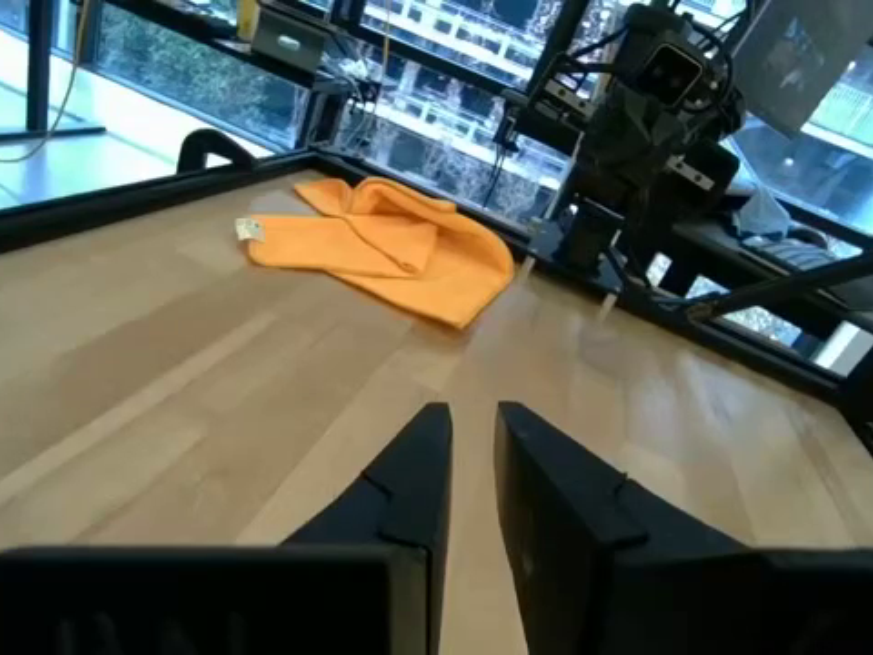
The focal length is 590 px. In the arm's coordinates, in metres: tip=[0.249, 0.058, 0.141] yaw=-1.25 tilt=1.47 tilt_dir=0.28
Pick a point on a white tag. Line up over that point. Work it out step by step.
White tag: pixel (248, 226)
Spot straight below the gripper: below the image
Gap right in the image ~ -0.117 m
Gap up in the image ~ 0.399 m
Image right, in the arm's axes = (cos(yaw), sin(yaw)) = (cos(-1.25), sin(-1.25)) = (0.315, -0.949)
Image up, in the arm's axes = (-sin(yaw), cos(yaw)) = (0.949, 0.315)
Move = gap right * image right + gap up * image up = -0.117 * (0.315, -0.949) + 0.399 * (0.949, 0.315) = (0.342, 0.237) m
Goal = tip + move = (0.249, 0.058) + (0.342, 0.237) = (0.591, 0.295) m
Distance to move = sqrt(0.342**2 + 0.237**2) = 0.416 m
Lined up before the move (within 0.02 m)? 0.416 >= 0.02, so no
